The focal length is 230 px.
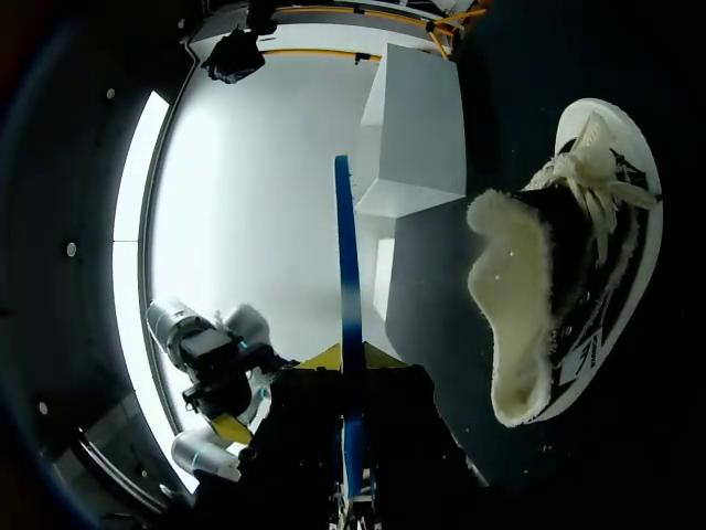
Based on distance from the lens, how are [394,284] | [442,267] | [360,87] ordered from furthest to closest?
[360,87] > [394,284] > [442,267]

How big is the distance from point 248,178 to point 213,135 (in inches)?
21.00

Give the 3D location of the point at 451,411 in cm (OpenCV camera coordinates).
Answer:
(14.9, 22.7, 28.0)

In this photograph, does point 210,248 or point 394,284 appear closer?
point 394,284

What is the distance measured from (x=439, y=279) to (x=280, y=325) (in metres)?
1.430

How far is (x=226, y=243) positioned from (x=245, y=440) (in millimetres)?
1585

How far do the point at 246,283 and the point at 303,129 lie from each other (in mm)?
1152

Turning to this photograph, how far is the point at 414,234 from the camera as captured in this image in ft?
1.772

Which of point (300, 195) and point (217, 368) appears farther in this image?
point (300, 195)

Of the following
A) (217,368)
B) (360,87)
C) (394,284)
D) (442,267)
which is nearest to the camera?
(217,368)

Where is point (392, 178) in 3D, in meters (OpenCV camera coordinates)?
(0.052, -0.116, 0.304)

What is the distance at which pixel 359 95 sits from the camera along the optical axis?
1.378 meters

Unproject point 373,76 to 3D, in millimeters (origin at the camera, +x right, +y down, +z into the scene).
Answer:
(143, -1398, 1342)

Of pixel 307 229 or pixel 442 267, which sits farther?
pixel 307 229

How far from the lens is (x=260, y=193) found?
4.777 ft

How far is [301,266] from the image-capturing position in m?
1.548

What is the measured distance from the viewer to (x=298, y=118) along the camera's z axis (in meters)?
1.397

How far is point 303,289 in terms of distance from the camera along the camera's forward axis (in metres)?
1.570

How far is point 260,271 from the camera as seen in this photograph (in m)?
1.522

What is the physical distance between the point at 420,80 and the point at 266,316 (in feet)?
5.327

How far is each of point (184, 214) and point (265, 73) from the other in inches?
50.83

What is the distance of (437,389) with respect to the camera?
13.42 inches

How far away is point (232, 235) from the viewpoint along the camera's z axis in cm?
146.8
